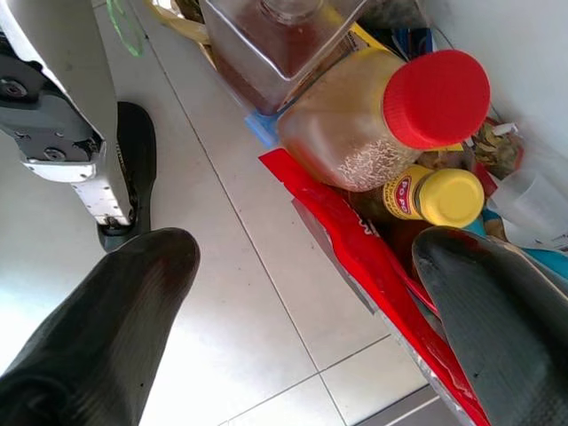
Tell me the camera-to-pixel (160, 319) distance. 0.076 m or so.
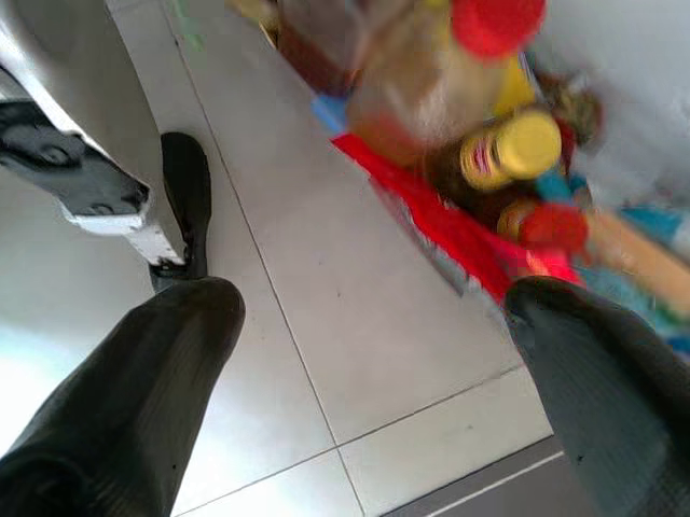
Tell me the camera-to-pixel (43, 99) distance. 0.163 m or so.
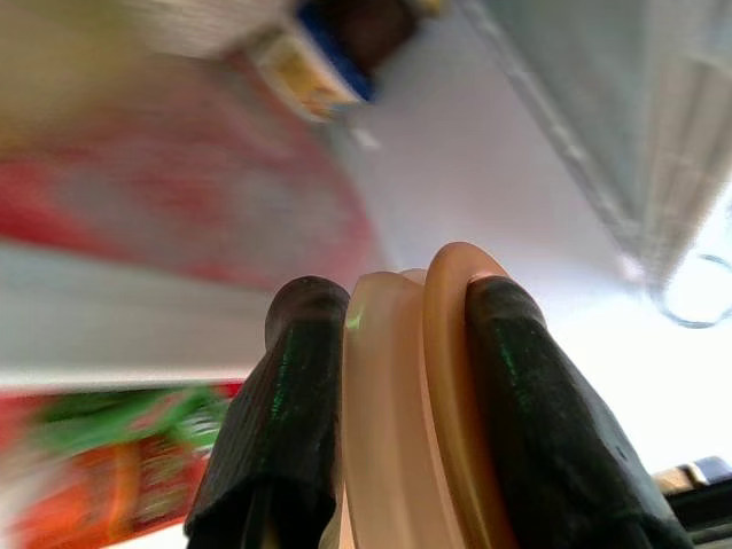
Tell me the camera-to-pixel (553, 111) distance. 0.382 m or so.
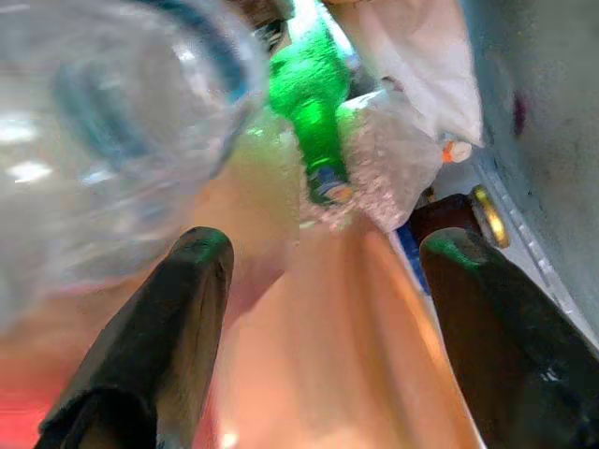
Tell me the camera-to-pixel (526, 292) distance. 0.067 m or so.
